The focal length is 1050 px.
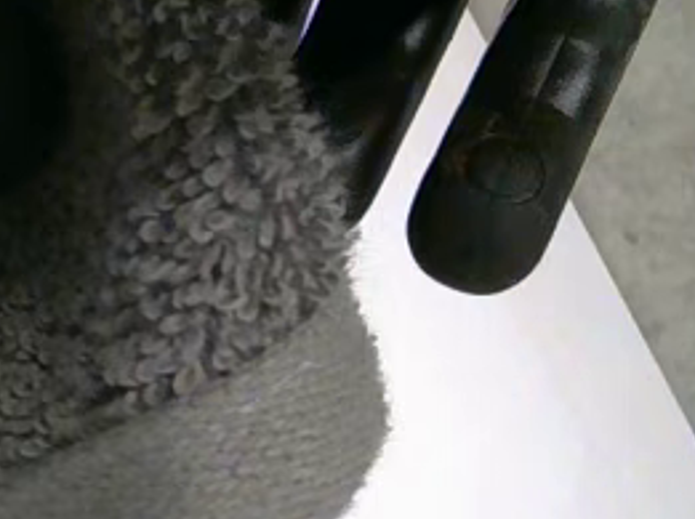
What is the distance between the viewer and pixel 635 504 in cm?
47.8

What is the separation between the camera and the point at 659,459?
0.544 m

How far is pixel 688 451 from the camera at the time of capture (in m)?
0.599

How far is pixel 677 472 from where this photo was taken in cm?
56.3

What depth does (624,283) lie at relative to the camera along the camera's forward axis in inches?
24.23

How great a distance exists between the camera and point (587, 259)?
58.4cm

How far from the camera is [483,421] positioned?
0.369 m

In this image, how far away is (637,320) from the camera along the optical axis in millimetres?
620
